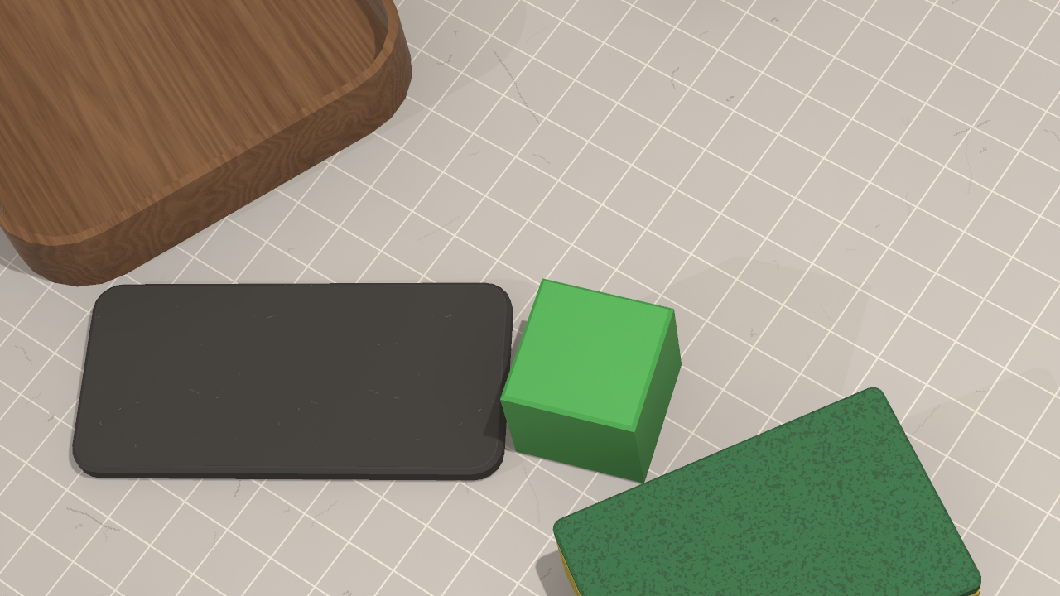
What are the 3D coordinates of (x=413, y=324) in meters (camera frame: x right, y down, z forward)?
(-0.039, 0.009, 0.802)

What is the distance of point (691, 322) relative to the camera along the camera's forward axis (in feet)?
2.622

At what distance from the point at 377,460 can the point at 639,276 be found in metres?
0.111

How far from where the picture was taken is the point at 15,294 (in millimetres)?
834

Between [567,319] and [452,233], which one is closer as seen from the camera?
[567,319]

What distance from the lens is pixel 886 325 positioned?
0.790m

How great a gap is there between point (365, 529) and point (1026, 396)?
8.66 inches

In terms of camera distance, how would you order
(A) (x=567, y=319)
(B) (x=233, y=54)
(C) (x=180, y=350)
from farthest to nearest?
(B) (x=233, y=54)
(C) (x=180, y=350)
(A) (x=567, y=319)

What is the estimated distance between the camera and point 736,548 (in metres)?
0.722

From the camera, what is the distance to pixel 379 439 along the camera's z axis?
784mm

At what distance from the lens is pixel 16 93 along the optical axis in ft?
2.852

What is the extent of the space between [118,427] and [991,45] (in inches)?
13.00

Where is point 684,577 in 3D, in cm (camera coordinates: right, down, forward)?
(4.7, 8.5, 72.0)

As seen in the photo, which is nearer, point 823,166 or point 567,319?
point 567,319

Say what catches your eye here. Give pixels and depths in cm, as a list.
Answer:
- cube [592,380]: 74.5 cm

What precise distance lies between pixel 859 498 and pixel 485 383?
0.136m

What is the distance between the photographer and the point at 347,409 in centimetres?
79.0

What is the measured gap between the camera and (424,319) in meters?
0.802
